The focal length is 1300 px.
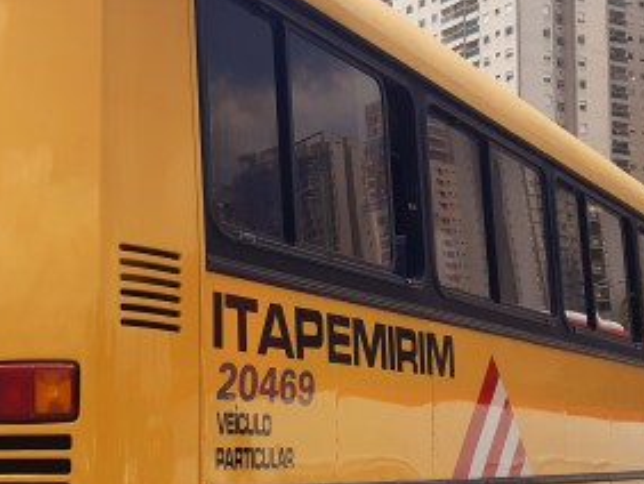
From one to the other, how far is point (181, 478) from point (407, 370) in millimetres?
1594

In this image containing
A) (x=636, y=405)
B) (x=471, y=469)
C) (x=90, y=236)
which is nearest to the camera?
(x=90, y=236)

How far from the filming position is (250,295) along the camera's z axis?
399 cm

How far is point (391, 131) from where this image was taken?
16.9ft

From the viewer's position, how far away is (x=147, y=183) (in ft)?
11.9

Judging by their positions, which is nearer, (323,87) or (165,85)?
(165,85)

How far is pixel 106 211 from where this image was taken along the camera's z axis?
11.3 ft

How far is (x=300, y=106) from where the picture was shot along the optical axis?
446cm

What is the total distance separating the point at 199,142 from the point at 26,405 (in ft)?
3.18

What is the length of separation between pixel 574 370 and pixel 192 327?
363cm

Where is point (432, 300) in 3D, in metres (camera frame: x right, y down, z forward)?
(0.44, 0.23, 5.28)

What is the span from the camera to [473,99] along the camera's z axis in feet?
19.7

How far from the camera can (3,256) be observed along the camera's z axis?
3.51 metres

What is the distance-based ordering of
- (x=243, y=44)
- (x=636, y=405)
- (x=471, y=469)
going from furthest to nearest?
1. (x=636, y=405)
2. (x=471, y=469)
3. (x=243, y=44)

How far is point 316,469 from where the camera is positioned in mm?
4282

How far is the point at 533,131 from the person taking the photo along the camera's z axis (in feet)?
22.1

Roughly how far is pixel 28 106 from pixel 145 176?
379 mm

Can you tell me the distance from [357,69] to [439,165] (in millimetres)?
782

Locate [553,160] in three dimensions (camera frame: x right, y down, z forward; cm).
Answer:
(118, -41, 696)

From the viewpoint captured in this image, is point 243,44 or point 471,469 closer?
point 243,44

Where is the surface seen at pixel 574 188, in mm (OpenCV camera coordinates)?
(1341, -281, 7245)

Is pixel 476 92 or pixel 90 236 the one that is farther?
pixel 476 92

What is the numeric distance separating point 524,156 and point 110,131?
11.1 ft
